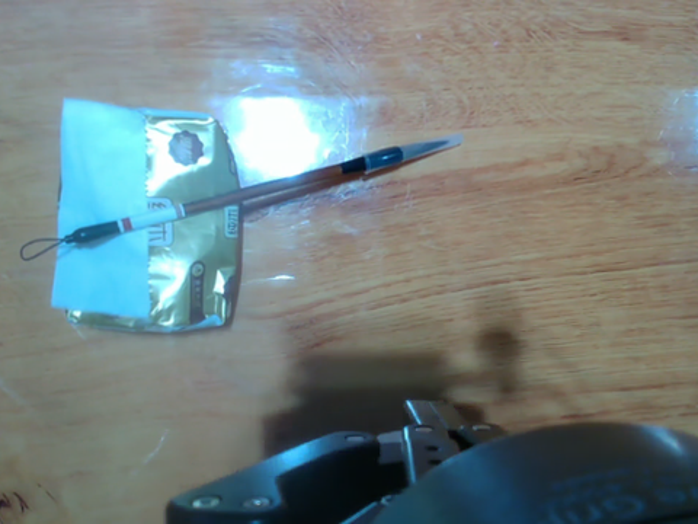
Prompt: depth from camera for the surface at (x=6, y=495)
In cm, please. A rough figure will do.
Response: 41 centimeters

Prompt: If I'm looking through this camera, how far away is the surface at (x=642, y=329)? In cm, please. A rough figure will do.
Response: 44 centimeters

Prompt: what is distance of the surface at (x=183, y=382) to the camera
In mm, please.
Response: 420 millimeters

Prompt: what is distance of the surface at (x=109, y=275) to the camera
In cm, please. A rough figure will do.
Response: 36 centimeters

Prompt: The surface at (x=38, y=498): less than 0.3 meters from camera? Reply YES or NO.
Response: NO

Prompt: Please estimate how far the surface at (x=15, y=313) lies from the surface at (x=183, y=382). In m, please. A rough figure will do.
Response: 0.11 meters

